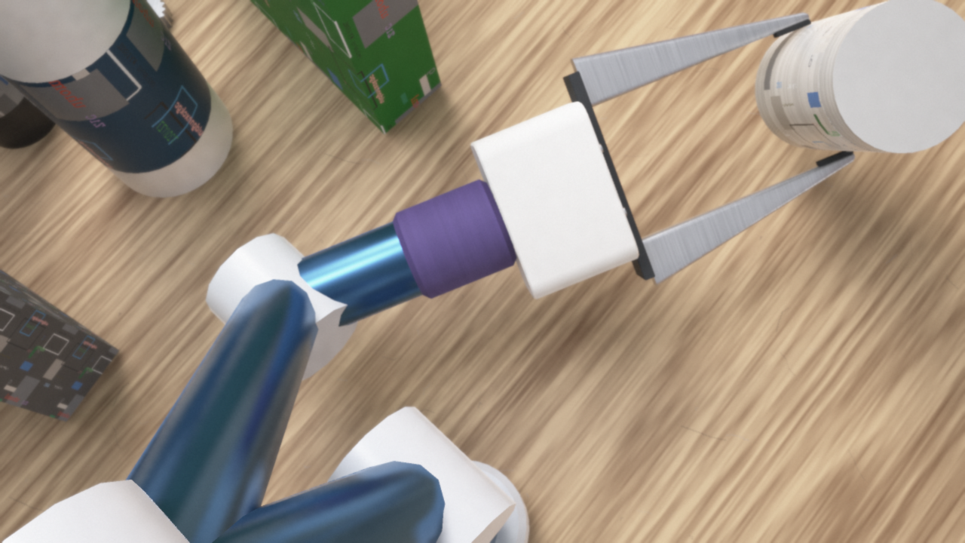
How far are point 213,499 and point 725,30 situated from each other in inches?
13.68

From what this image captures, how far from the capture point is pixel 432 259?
18.19 inches

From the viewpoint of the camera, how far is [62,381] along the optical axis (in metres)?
0.567

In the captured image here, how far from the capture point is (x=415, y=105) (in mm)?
635

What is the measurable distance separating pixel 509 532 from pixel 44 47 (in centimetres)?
34.8

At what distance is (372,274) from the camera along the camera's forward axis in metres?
0.465

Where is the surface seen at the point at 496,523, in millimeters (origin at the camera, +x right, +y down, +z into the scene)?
(6, 99, 368)

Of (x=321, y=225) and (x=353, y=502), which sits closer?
(x=353, y=502)

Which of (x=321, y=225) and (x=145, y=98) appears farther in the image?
(x=321, y=225)

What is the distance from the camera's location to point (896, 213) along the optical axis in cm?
58.0

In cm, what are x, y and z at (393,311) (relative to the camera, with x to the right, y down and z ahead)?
(-5.6, 2.6, 59.4)

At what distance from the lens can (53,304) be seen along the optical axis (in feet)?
2.034

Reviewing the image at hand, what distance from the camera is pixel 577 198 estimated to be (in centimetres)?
46.1

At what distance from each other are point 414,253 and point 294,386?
11.1 cm

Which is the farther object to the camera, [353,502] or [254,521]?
[353,502]

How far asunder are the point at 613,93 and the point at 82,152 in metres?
0.391

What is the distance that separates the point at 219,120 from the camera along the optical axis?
0.623 metres
